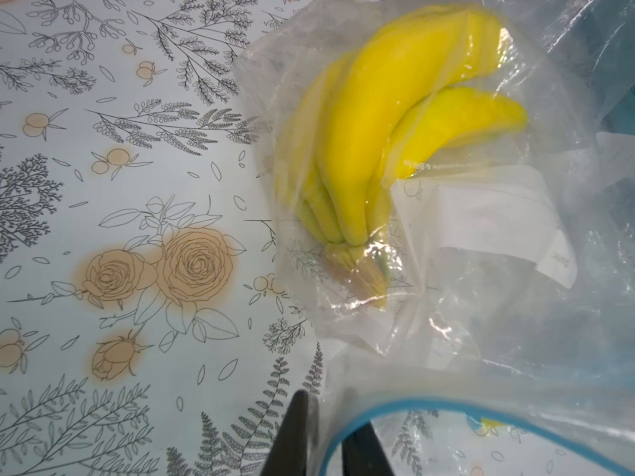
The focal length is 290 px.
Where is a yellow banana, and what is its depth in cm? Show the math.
Position in the image: (438, 47)
Edge pixels: (328, 191), (467, 7)
Size in the image = √((467 − 328)² + (191 − 7)²) = 231 px
Real size ≈ 12.7 cm
Depth = focal length × real size ÷ size in the image = 290 × 12.7 ÷ 231 = 15.9 cm
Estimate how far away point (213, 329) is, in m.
0.16
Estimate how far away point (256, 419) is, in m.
0.15
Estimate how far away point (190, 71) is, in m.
0.20
